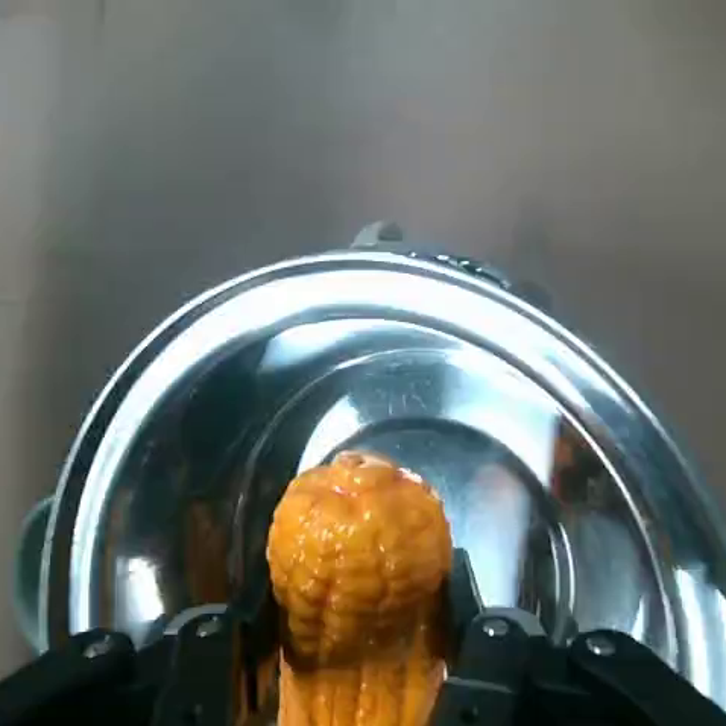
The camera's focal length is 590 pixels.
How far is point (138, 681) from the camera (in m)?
0.101
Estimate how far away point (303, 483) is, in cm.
13.9
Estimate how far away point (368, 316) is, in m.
0.173
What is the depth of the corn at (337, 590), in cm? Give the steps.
Actual size ≈ 3.7 cm
Endpoints: (274, 590), (441, 590)
Size in pixels = 441 - 274 = 167 px
Distance = focal length * actual size / size in pixels = 590 * 3.7 / 167 = 13.1 cm
